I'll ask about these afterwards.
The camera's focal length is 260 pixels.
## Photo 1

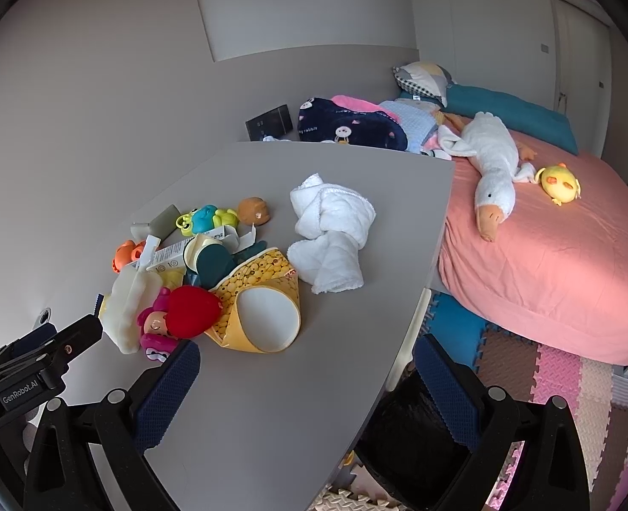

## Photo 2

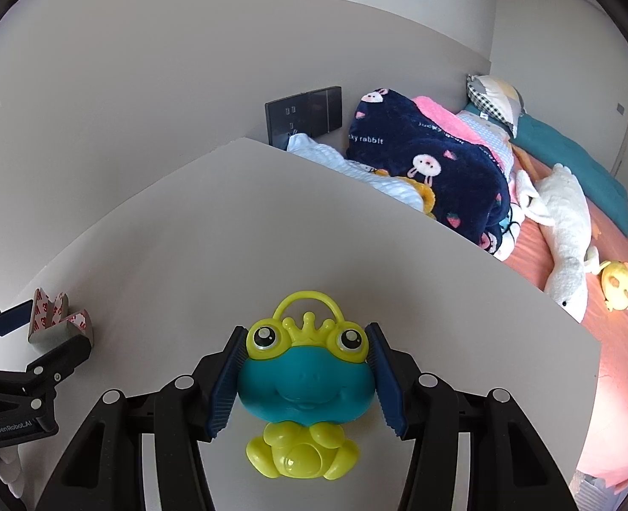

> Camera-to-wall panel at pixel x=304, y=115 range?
15.0 inches.
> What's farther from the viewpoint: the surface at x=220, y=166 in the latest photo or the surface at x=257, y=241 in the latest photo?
The surface at x=220, y=166 in the latest photo.
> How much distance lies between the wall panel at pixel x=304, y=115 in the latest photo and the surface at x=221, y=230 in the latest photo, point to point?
11.0 inches.
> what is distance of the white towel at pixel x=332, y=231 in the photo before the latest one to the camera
8.5 inches.
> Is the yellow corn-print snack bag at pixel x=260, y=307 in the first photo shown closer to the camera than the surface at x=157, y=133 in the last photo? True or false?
True.
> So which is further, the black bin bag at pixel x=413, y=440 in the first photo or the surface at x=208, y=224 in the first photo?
The black bin bag at pixel x=413, y=440 in the first photo.
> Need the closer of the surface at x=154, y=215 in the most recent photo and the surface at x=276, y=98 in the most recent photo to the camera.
The surface at x=154, y=215 in the most recent photo.
